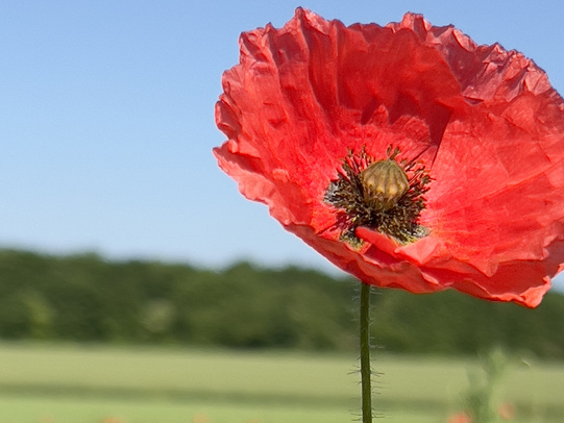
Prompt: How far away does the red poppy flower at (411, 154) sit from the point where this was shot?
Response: 12.7 inches

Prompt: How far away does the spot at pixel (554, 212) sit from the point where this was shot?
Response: 11.6 inches

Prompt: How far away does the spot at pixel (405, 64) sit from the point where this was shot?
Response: 12.2 inches

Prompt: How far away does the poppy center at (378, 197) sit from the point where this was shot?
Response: 11.8 inches

